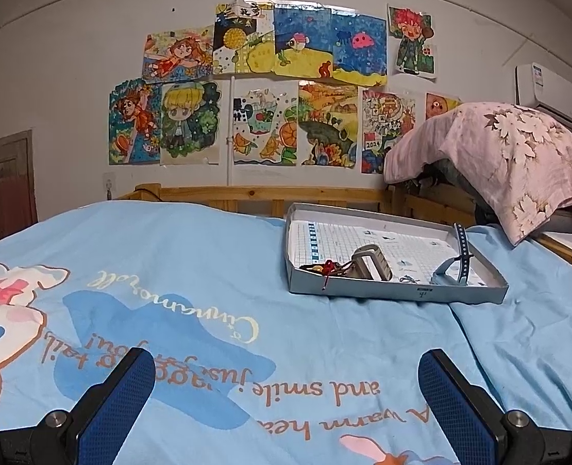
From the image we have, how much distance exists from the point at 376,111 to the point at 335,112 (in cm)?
18.8

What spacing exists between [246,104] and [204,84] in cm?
20.1

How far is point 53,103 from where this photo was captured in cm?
111.6

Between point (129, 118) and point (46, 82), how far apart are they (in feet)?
1.83

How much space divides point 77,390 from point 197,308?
175 millimetres

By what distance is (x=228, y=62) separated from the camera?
1.18 metres

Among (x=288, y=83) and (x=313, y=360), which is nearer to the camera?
(x=313, y=360)

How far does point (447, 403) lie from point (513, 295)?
45.5 cm

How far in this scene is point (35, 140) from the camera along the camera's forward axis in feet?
3.76

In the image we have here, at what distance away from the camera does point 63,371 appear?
6.72 inches

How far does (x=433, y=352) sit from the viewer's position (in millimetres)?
98

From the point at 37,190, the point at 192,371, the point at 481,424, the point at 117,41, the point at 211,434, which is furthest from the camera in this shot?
the point at 37,190

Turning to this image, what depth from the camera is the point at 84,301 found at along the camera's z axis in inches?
9.89

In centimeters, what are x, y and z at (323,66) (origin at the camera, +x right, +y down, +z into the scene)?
(15.6, -71.2, 121.7)

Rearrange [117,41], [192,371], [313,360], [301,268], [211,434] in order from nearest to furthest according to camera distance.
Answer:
[211,434] → [192,371] → [313,360] → [301,268] → [117,41]

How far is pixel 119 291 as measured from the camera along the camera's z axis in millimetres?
286

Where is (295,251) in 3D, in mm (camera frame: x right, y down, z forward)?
(15, 30, 494)

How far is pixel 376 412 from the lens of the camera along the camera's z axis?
8.62 inches

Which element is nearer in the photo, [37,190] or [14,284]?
[14,284]

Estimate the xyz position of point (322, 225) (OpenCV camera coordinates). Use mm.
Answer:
(71, -15, 611)

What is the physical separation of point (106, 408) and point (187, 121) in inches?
51.76

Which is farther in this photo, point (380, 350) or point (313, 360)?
point (380, 350)

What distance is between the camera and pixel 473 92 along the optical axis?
1292 mm
